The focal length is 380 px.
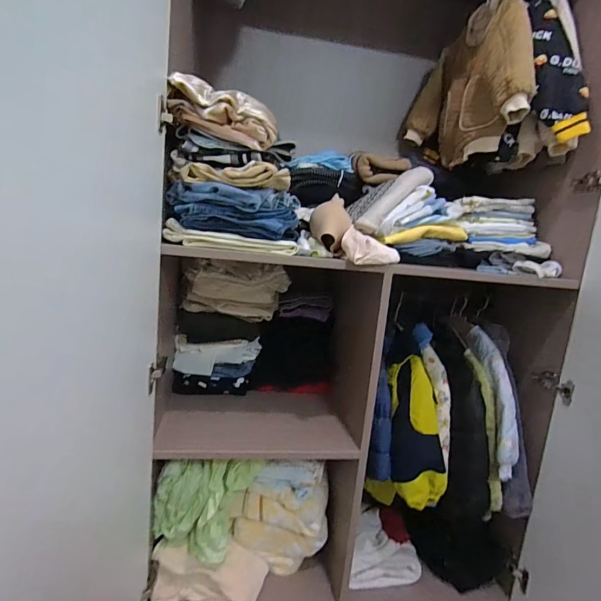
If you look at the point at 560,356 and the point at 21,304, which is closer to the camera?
the point at 21,304

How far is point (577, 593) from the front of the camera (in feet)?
2.814

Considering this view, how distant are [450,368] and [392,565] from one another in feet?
1.777

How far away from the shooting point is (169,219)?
748 mm

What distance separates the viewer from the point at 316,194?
3.507 feet

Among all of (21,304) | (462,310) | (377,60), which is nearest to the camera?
(21,304)

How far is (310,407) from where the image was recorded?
44.55 inches

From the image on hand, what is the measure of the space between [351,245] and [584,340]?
1.862 feet

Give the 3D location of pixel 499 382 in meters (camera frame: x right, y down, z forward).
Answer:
(0.490, 0.201, 0.955)

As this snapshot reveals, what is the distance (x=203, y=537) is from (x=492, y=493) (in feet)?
2.259

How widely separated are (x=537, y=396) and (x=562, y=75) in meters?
0.740

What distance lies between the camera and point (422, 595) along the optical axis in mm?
1065

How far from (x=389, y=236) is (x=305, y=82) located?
732 mm

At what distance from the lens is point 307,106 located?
1.312 meters

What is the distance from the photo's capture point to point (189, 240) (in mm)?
761

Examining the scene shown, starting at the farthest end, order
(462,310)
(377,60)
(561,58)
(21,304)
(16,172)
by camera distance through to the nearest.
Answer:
(377,60)
(462,310)
(561,58)
(21,304)
(16,172)

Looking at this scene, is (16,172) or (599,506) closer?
(16,172)

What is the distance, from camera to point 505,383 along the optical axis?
37.28 inches

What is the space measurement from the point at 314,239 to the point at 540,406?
27.71 inches

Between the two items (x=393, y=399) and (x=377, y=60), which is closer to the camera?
(x=393, y=399)

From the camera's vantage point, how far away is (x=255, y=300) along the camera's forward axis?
1.009 m

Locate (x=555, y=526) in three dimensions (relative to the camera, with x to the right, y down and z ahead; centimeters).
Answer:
(59.9, 53.0, 92.1)

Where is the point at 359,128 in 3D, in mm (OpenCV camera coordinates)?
(205, -598, 1324)
